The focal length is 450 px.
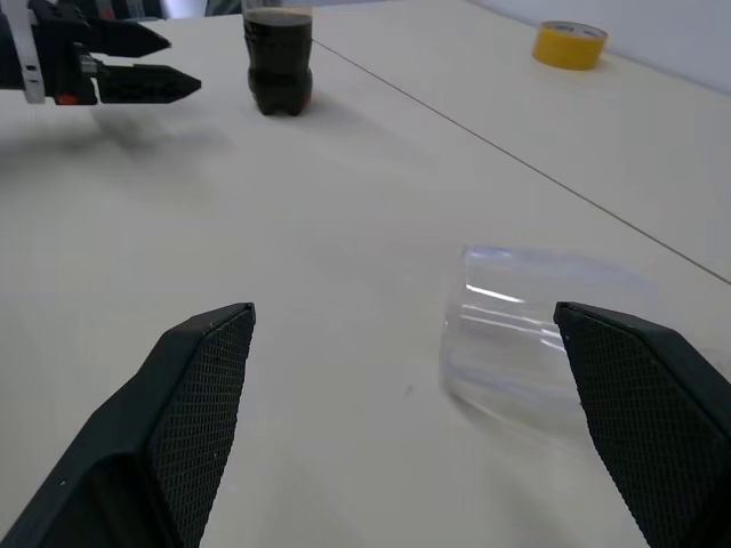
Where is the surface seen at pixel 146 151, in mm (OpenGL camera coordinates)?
(-184, 108, -380)

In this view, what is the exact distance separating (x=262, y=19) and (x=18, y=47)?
0.582 feet

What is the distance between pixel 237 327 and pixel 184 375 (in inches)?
1.00

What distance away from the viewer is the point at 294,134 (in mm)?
419

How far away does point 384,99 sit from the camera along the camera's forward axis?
49.2 centimetres

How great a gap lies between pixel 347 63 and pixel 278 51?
215mm

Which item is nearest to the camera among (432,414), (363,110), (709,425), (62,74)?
(709,425)

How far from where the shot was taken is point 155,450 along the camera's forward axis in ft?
0.19

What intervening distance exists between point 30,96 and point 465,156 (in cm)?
34.6

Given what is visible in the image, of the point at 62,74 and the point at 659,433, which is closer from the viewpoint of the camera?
the point at 659,433

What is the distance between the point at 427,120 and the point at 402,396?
33.0cm

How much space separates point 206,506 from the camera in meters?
0.07

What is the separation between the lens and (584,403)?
0.09 metres

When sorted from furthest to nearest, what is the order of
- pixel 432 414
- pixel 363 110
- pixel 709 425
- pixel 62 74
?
pixel 363 110 > pixel 62 74 > pixel 432 414 > pixel 709 425

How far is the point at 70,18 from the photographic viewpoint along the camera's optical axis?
12.42 inches

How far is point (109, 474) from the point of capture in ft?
0.18

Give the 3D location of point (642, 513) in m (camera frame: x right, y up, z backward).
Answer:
(0.045, -0.038, -0.072)

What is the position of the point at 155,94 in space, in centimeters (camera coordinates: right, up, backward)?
(-17.0, 15.2, -36.6)

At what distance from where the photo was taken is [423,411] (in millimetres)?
217

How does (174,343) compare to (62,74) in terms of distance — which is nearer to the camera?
(174,343)

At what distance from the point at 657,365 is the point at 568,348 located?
2.9 cm

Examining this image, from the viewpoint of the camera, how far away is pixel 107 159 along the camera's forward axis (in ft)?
1.21
